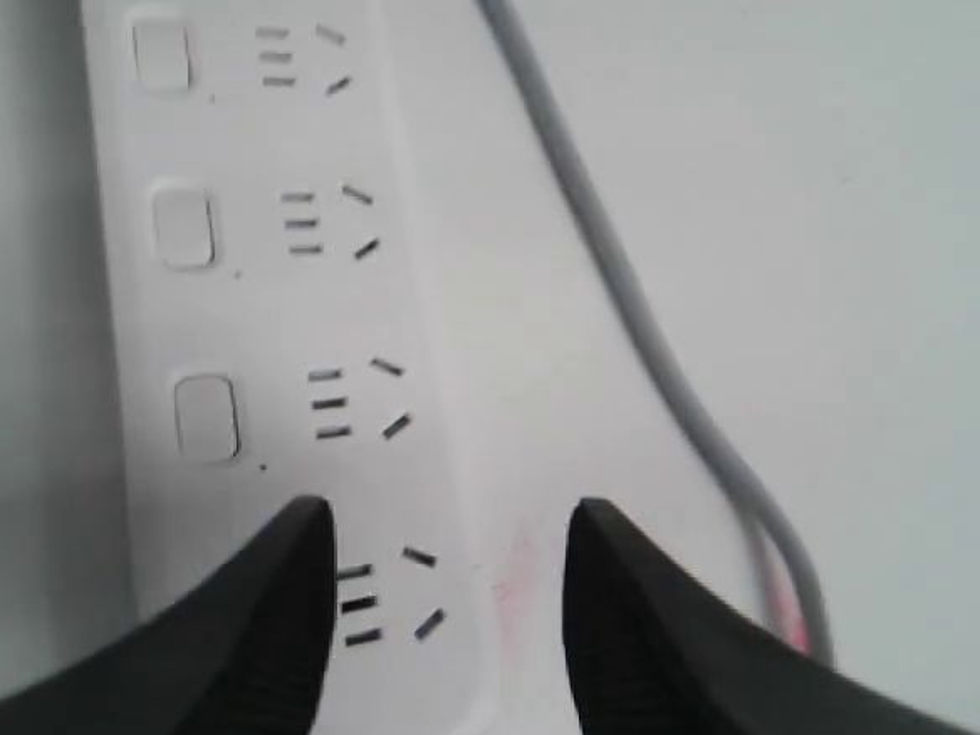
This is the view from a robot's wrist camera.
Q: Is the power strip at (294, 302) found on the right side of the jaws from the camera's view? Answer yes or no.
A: No.
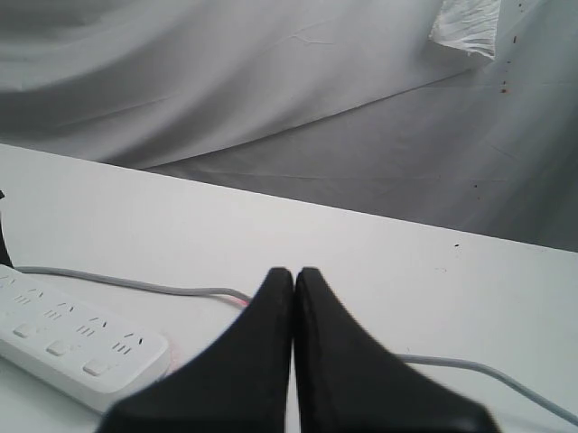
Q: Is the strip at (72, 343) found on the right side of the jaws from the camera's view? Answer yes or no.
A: No.
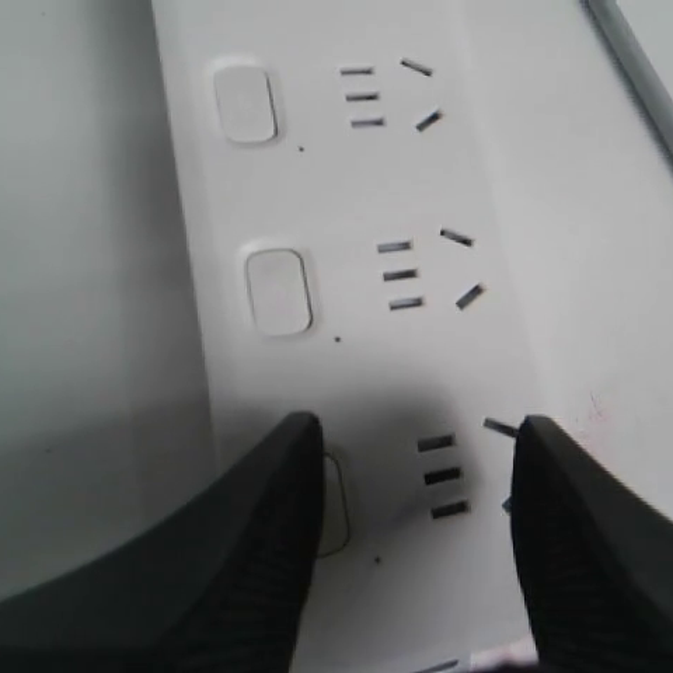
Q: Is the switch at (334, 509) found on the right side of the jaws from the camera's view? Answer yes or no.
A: No.
